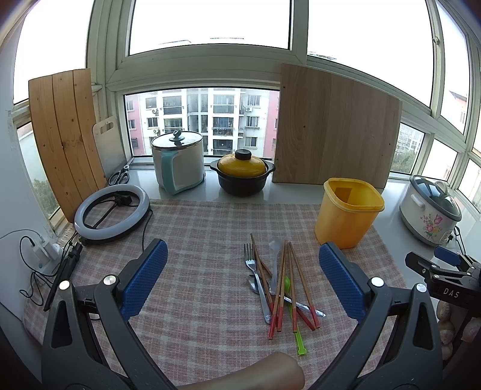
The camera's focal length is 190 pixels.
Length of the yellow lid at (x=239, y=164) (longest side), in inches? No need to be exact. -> 5 in
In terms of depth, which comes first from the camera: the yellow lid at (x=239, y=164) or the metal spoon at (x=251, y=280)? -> The metal spoon
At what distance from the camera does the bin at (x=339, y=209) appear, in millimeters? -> 325 mm
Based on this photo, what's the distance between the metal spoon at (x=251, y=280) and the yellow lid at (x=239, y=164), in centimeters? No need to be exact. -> 32 cm
